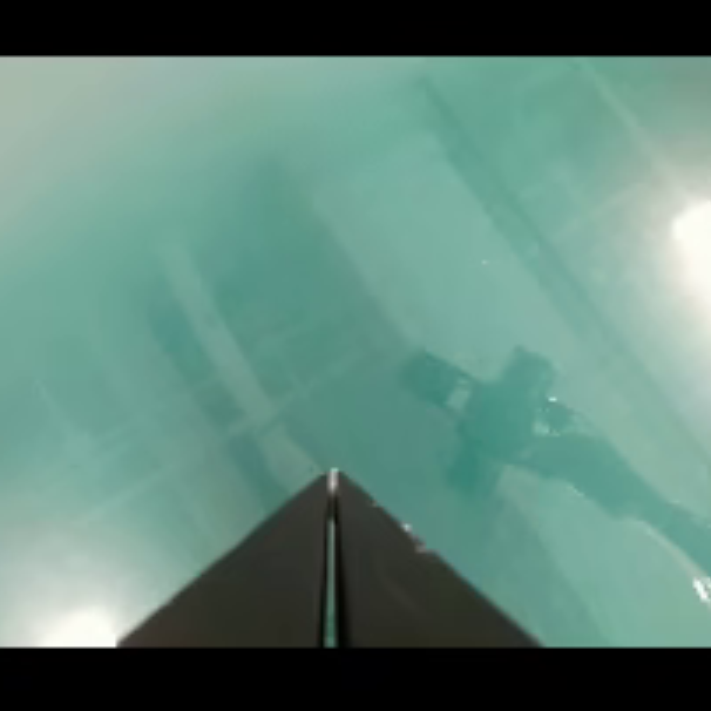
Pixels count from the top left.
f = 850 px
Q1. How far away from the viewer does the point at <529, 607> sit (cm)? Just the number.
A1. 44.3

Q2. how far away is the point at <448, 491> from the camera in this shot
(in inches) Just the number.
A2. 18.1

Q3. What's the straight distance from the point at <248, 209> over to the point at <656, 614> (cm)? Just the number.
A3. 32.1

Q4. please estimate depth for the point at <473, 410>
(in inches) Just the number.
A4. 18.7

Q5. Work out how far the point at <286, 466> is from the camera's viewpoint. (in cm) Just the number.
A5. 45.8

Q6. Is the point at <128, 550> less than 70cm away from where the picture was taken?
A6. Yes.

